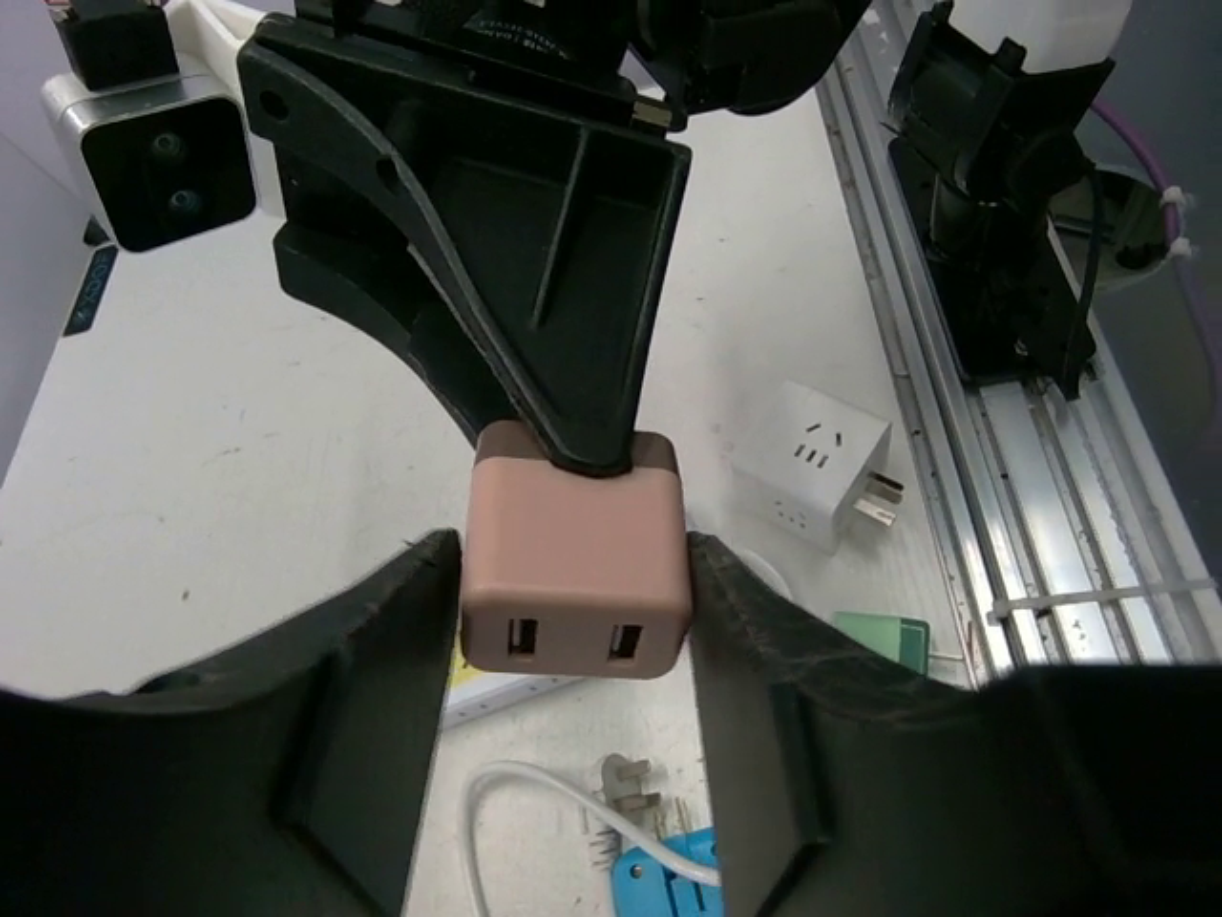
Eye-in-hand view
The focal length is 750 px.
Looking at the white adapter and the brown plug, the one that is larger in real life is the white adapter.
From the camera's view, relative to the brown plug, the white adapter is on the right.
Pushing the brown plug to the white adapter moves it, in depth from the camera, farther
